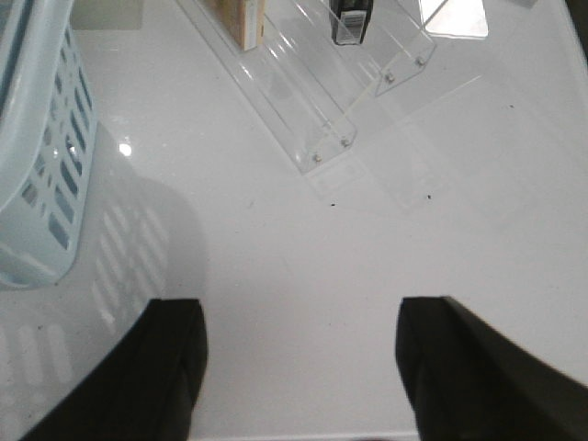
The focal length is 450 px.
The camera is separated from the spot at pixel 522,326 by 37.0 cm.
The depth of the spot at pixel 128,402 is 7.7 cm.
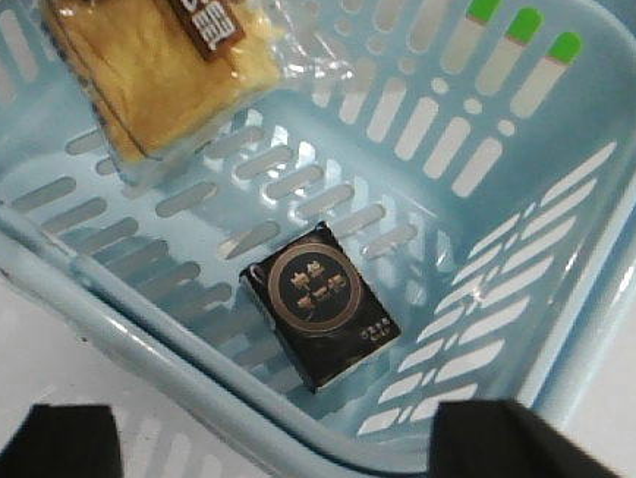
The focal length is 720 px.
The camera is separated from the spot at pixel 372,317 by 37.4 cm.
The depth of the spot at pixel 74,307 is 20.2 cm.
